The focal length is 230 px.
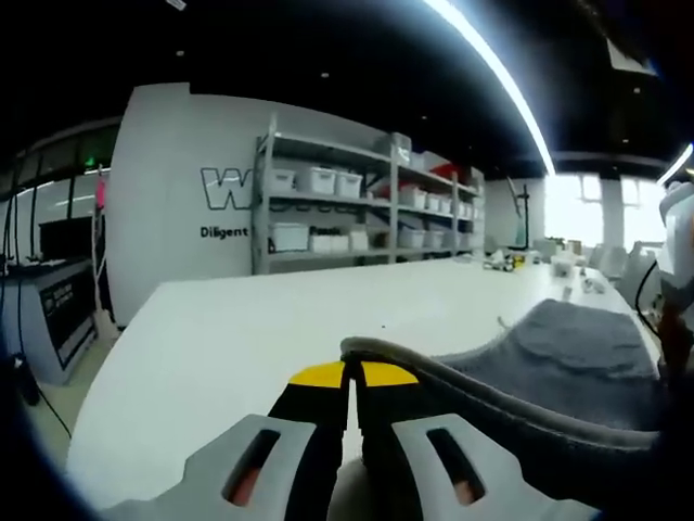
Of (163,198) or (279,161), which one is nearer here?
(163,198)

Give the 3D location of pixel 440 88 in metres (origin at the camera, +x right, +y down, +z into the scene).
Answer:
(1.151, -2.190, 2.186)

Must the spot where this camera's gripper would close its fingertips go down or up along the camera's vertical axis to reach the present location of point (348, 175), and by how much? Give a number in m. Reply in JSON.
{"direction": "up", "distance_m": 0.910}

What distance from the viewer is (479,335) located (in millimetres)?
344

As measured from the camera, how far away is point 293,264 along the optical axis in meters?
2.668

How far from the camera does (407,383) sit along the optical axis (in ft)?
0.262

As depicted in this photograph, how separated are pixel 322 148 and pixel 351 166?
2.570 ft

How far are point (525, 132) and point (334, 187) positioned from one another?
3770 millimetres

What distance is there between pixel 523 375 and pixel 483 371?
2.35 inches

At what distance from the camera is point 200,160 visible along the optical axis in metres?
1.888

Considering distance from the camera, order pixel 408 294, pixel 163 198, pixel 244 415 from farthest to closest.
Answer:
pixel 163 198
pixel 408 294
pixel 244 415

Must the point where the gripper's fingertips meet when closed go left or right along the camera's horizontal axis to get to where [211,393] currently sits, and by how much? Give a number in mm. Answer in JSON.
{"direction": "left", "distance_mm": 150}

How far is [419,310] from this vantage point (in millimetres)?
492

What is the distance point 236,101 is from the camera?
6.563ft

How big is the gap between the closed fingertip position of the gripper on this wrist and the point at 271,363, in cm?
20.0

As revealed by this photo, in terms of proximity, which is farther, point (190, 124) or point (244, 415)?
point (190, 124)

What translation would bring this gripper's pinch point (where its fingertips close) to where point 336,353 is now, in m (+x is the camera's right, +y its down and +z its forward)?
(-0.018, 0.085, 0.188)

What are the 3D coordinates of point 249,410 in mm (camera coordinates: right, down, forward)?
(-100, 150, 175)

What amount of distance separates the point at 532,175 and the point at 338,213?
5.031 meters

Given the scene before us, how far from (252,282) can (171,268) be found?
1867 millimetres

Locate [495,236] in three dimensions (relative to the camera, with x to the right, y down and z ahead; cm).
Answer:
(368.0, -59.4, 504.5)

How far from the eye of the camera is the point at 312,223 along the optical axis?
2801 millimetres

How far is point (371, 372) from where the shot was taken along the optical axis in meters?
0.090

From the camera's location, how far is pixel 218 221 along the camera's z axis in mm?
2119

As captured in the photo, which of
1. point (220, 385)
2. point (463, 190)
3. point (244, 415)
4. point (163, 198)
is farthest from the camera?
point (463, 190)

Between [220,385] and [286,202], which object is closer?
[220,385]

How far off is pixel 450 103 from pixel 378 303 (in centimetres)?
333.3
